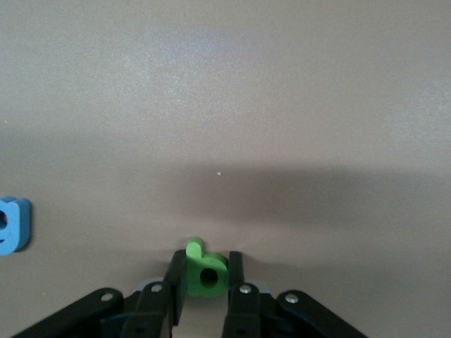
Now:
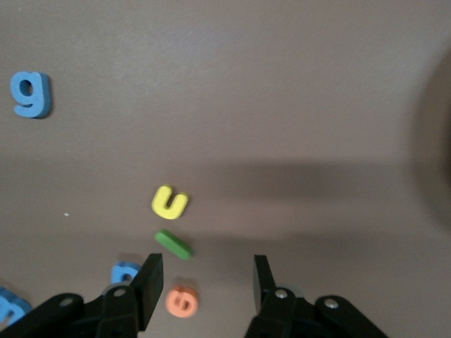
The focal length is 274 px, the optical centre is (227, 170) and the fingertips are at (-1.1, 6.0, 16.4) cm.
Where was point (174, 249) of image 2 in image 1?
out of view
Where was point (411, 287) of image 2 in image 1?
out of view
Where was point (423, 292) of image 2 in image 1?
out of view
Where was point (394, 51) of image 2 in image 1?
out of view
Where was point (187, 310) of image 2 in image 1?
out of view
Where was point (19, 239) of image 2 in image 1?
out of view
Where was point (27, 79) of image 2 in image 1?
[0, 209]
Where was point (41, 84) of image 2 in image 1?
[18, 215]
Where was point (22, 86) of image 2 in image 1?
out of view
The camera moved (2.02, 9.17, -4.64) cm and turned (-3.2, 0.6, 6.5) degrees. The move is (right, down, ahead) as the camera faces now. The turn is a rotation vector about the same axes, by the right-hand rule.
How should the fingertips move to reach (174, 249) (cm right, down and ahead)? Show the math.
Same point in image 1: out of view, so can't triangulate
Depth ≈ 22.2 cm
Right of the camera = (x − centre x) × depth ÷ focal length = (174 − 227) × 22.2 ÷ 274 = -4.3 cm
Down from the camera = (y − centre y) × depth ÷ focal length = (249 − 170) × 22.2 ÷ 274 = 6.4 cm
From the fingertips = (right, down, depth) − fingertips = (-4.3, 6.4, 22.2) − (-1.1, 6.0, 16.4) = (-3.2, 0.4, 5.8) cm
If I closed now, would that point be between the fingertips? no
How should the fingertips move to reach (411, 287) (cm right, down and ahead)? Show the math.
Same point in image 1: out of view, so can't triangulate
Depth ≈ 23.2 cm
Right of the camera ≈ 15.8 cm
Down from the camera ≈ 10.1 cm
From the fingertips = (right, down, depth) − fingertips = (15.8, 10.1, 23.2) − (-1.1, 6.0, 16.4) = (16.9, 4.1, 6.8) cm
If I closed now, would that point be between the fingertips? no
